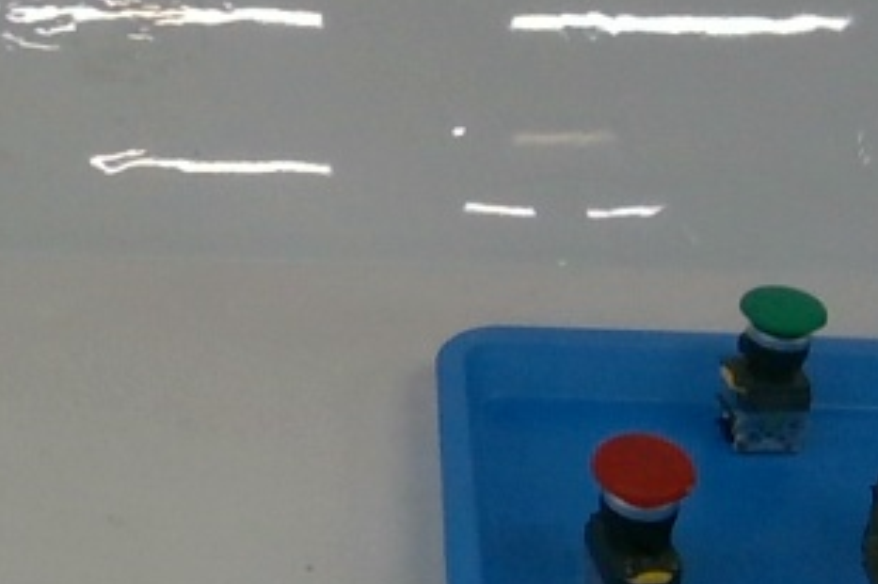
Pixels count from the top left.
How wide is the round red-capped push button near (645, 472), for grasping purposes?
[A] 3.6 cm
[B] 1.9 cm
[A]
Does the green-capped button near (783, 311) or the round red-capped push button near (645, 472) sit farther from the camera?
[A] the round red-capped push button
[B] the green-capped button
[B]
